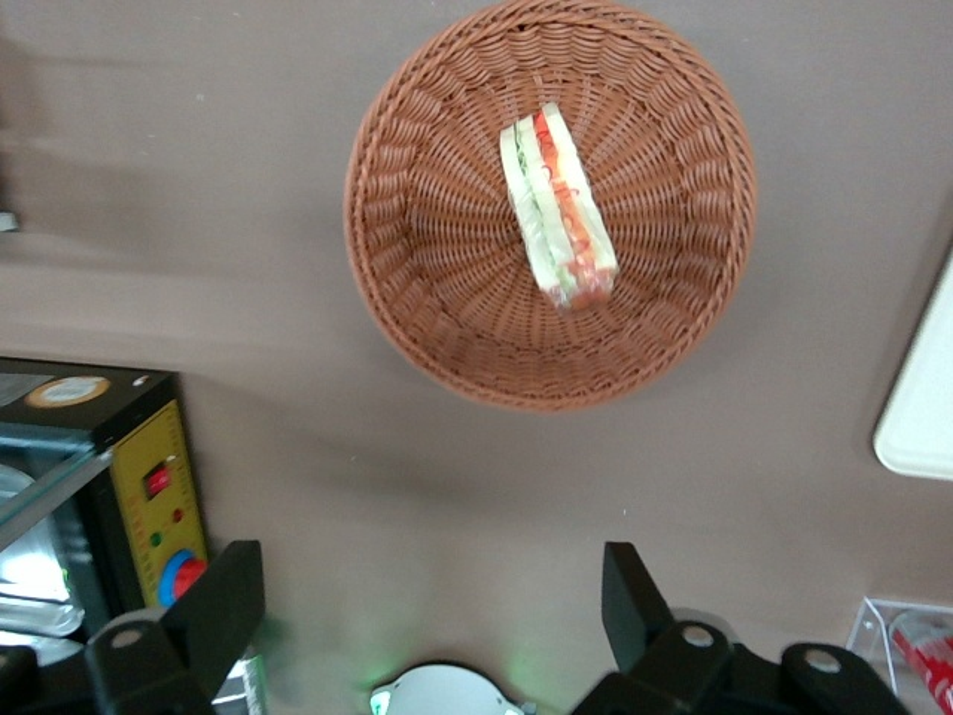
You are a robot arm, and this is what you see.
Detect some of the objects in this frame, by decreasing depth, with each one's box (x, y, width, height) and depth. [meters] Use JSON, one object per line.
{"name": "clear acrylic box", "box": [846, 597, 107, 118], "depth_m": 0.591}
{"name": "white plastic tray", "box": [874, 253, 79, 227], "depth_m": 0.502}
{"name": "brown wicker basket", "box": [344, 0, 411, 411], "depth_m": 0.475}
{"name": "wrapped sandwich", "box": [500, 103, 118, 207], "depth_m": 0.352}

